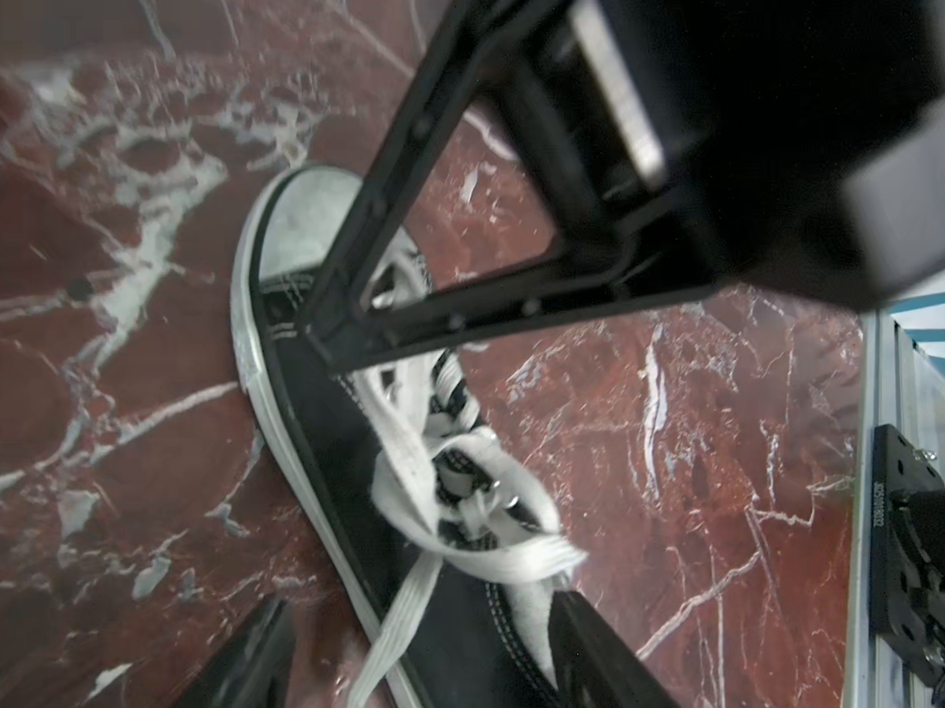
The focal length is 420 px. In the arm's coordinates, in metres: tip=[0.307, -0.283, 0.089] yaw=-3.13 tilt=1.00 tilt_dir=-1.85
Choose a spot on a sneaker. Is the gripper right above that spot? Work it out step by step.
Sneaker: at (432, 515)
Spot straight below the gripper: (351, 606)
Error right in the image ~ 0.009 m
Error up in the image ~ 0.022 m
Image right, in the arm's axes = (cos(yaw), sin(yaw)) = (cos(-3.13), sin(-3.13)) = (-1.000, -0.012)
Image up, in the arm's axes = (-sin(yaw), cos(yaw)) = (0.012, -1.000)
Move = error right * image right + error up * image up = 0.009 * (-1.000, -0.012) + 0.022 * (0.012, -1.000) = (-0.009, -0.022) m
Goal = tip + move = (0.307, -0.283) + (-0.009, -0.022) = (0.298, -0.305) m
Length of the move = sqrt((-0.009)**2 + (-0.022)**2) = 0.024 m
Lined up (within 0.02 m)? 0.024 >= 0.02, so no
